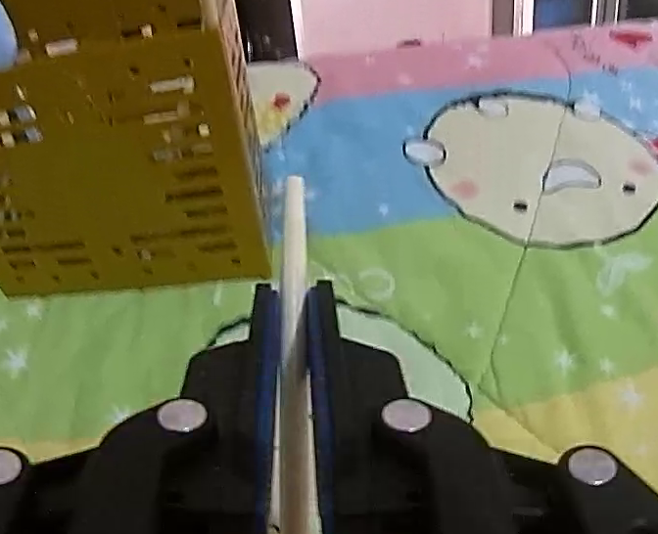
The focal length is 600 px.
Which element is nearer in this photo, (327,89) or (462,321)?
(462,321)

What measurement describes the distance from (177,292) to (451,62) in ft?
0.857

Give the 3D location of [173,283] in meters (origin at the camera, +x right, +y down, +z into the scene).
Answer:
(-0.078, 0.010, 0.298)

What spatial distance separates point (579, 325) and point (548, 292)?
0.076 feet

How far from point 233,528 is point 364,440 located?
22 mm

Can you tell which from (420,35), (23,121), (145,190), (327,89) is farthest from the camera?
(420,35)

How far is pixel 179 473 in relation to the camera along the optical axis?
7.5 centimetres

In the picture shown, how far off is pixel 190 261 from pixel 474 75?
0.241 m

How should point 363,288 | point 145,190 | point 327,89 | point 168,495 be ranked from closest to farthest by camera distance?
point 168,495
point 145,190
point 363,288
point 327,89

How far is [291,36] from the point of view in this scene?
45.41 inches

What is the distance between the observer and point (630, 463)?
20.1 cm

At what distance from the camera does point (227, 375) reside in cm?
9.4

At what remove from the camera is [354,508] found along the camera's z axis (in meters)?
0.071

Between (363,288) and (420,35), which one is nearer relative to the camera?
(363,288)

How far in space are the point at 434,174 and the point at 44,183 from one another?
20.7 centimetres

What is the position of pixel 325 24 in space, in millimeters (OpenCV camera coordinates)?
(-4, -517, 1220)

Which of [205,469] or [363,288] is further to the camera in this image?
[363,288]

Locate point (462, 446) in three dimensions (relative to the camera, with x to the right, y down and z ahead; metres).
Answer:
(0.017, 0.024, 0.075)

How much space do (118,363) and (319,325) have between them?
180 millimetres

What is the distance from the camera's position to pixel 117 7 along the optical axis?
273 millimetres

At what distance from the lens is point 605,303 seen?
254 millimetres

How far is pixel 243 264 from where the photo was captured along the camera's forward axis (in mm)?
294

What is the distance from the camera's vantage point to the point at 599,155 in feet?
1.073
